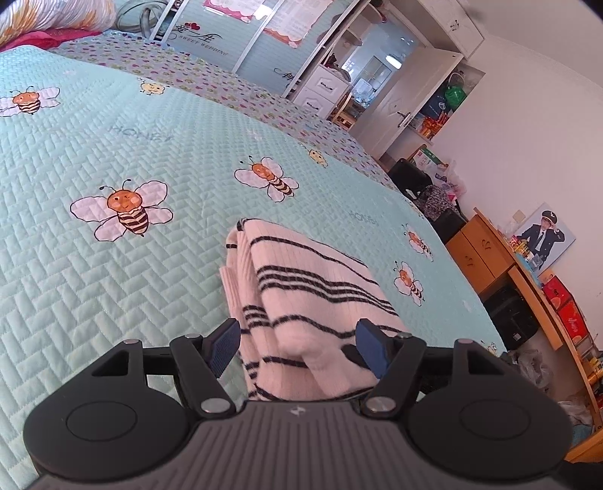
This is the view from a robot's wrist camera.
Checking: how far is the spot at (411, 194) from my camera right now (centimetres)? Maybe 199.9 cm.
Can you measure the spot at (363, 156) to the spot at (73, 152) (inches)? Roughly 53.1 in in a straight line.
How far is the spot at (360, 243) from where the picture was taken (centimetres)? Its depth is about 58.9 cm.
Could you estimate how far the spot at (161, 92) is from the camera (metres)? About 0.594 m from the camera.
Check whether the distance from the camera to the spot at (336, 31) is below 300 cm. yep
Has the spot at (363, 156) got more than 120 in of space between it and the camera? nope
